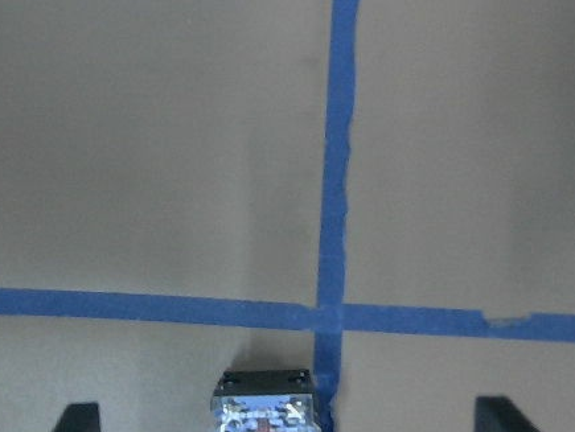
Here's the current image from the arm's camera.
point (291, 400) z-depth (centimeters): 22.3
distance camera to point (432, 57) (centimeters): 24.2
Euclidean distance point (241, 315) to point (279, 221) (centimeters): 4.1
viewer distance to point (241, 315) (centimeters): 24.7
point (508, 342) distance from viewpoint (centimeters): 24.7
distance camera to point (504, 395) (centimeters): 24.8
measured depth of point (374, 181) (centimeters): 24.4
